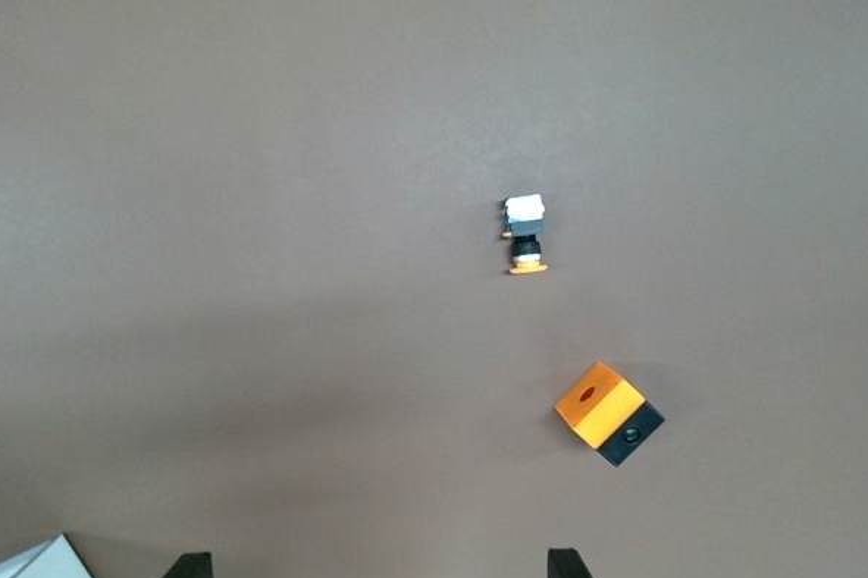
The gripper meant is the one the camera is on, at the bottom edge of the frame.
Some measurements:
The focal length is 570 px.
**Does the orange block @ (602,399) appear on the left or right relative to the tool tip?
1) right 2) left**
1

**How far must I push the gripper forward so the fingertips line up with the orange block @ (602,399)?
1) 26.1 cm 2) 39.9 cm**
2

